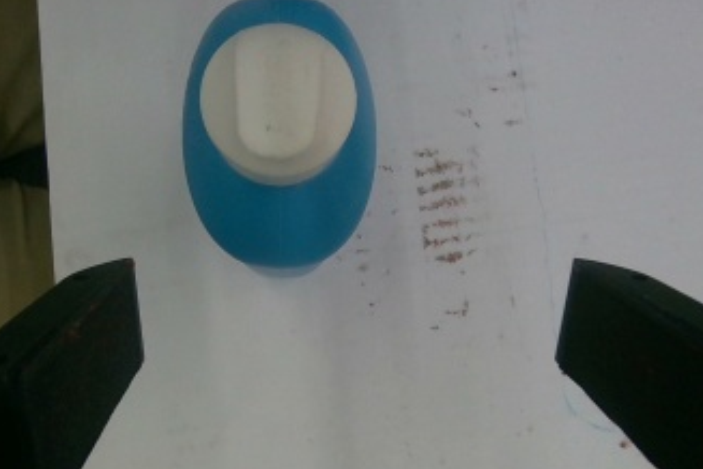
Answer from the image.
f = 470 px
How much jaw opening does the white cap @ (278, 84) require?
approx. 1.2 in

What's the depth of the white cap @ (278, 84) in this frame?
approx. 3.6 in

